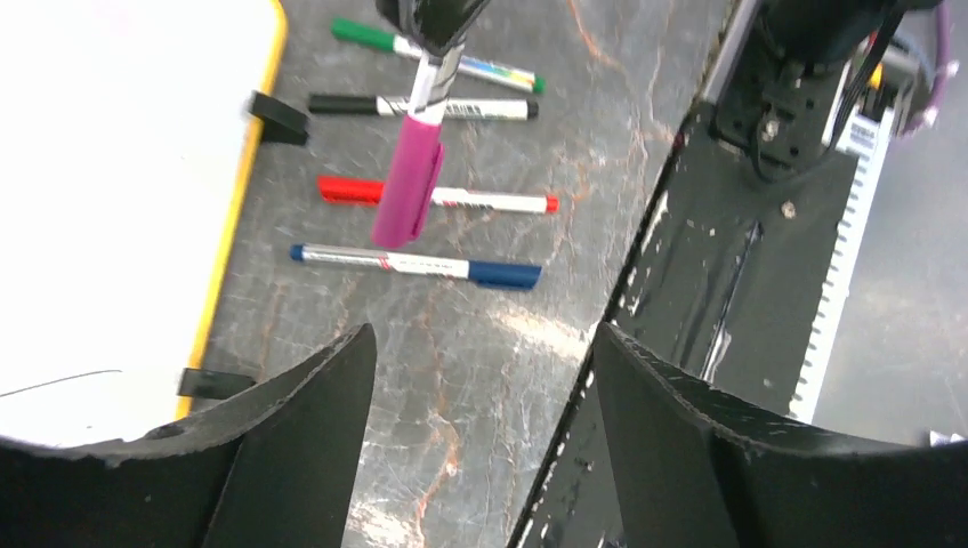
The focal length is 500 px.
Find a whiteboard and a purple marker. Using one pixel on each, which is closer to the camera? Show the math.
Whiteboard: at (129, 142), depth ~ 22.9 cm
Purple marker: at (418, 154), depth ~ 13.5 cm
Depths: 13.5 < 22.9
Answer: purple marker
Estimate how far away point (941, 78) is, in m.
0.344
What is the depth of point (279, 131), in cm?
28.6
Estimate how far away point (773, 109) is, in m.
0.324
